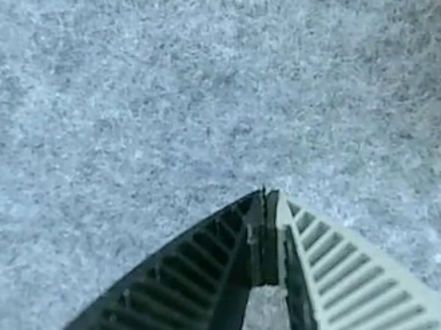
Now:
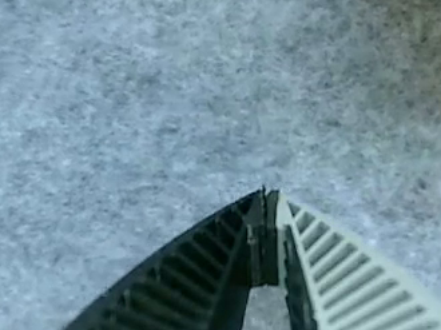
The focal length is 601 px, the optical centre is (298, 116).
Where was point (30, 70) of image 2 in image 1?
[106, 60]
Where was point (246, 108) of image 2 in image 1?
[320, 115]
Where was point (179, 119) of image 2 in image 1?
[253, 120]
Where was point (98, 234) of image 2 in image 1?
[162, 229]
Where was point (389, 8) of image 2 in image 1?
out of view
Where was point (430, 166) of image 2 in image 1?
out of view
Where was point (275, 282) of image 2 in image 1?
on the gripper
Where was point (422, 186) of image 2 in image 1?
out of view
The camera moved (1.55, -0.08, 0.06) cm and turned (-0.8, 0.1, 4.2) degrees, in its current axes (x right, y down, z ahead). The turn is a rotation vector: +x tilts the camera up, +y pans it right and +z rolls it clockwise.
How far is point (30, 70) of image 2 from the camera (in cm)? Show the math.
In image 1: (106, 60)
Lens distortion: small
With the camera's turn undone = (106, 60) rotated by (0.8, -0.1, -4.2) degrees = (101, 66)
Parallax in x = 101 - 30 = 71 px
Pixels from centre = 101 - 298 = -197 px
Depth = (focal length * move right - pixels from centre * move ahead) / parallax = (601 * 1.55 - (-197) * 0.06) / 71 = (931.55 - (-11.82)) / 71 = 943.37 / 71 = 13.3 cm
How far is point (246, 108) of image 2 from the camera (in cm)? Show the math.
In image 1: (320, 115)
Lens distortion: small
With the camera's turn undone = (320, 115) rotated by (0.8, -0.1, -4.2) degrees = (319, 105)
Parallax in x = 319 - 246 = 73 px
Pixels from centre = 319 - 298 = 21 px
Depth = (focal length * move right - pixels from centre * move ahead) / parallax = (601 * 1.55 - 21 * 0.06) / 73 = (931.55 - 1.26) / 73 = 930.29 / 73 = 12.7 cm
